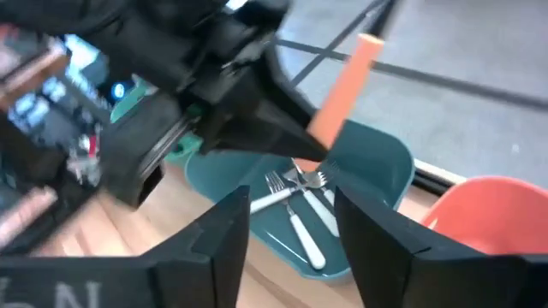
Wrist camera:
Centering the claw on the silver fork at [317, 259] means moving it 4.8 centimetres to the right and 20.8 centimetres down.
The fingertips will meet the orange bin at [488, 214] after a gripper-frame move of 21.3 centimetres to the right, 10.5 centimetres down and 15.2 centimetres forward.
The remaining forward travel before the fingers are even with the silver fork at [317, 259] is 20.4 centimetres.
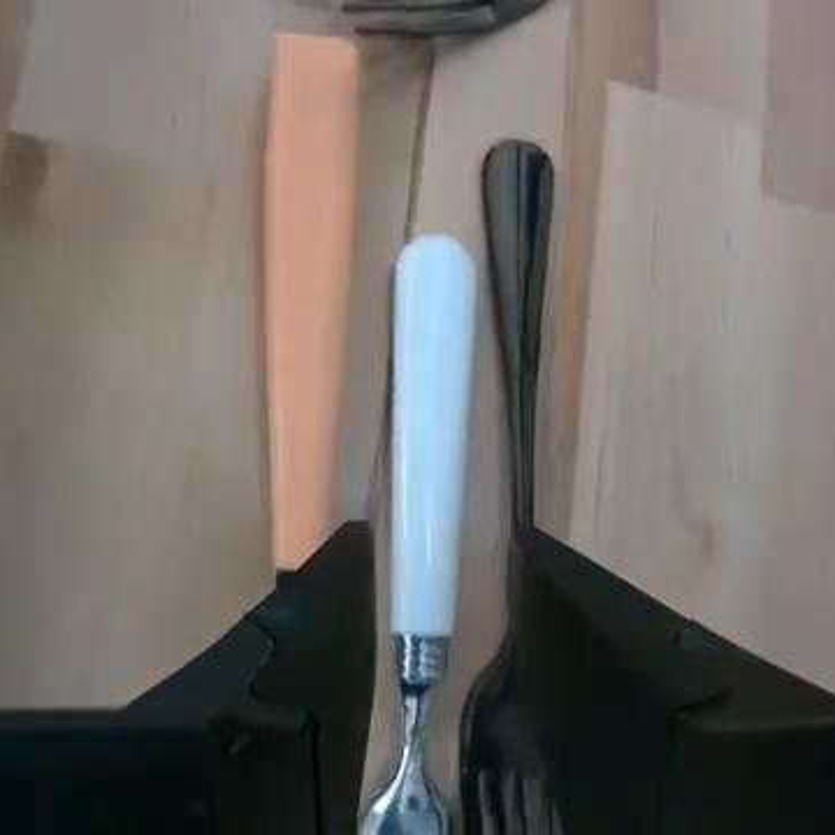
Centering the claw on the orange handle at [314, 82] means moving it 2.3 centimetres to the left and 6.9 centimetres up.
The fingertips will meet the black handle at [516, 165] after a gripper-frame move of 2.2 centimetres to the right, 5.2 centimetres up and 8.7 centimetres forward.
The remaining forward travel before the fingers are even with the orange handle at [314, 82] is 7.9 centimetres.
